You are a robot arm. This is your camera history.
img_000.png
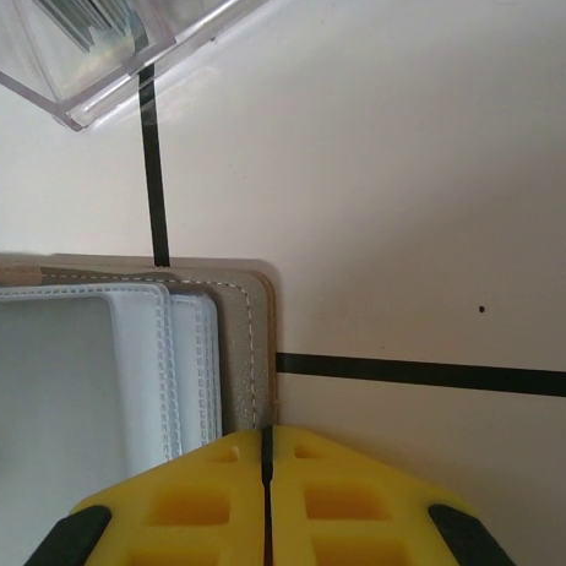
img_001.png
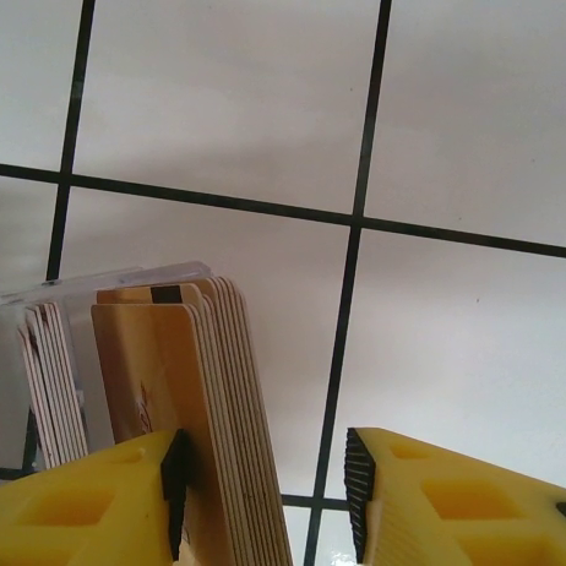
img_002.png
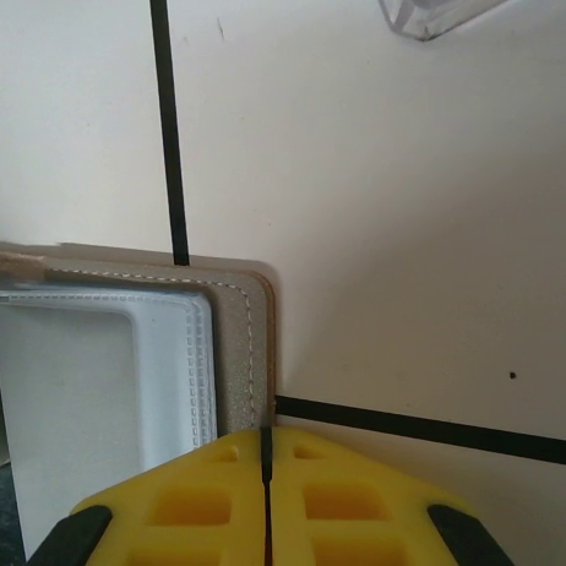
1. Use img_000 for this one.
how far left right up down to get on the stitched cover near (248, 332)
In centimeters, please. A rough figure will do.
0 left, 2 up
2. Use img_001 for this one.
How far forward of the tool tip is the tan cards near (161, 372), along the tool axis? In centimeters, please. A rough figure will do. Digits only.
1
